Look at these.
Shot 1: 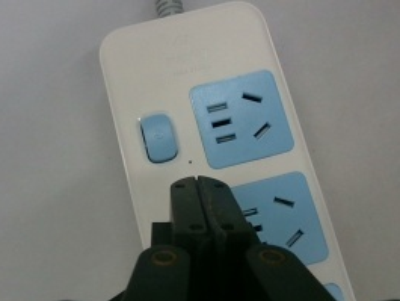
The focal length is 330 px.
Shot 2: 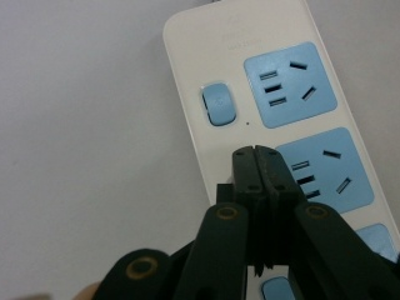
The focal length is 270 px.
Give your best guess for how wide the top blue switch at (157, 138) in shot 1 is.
Approx. 0.012 meters
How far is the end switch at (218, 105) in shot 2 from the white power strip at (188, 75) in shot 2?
Approx. 0.021 meters
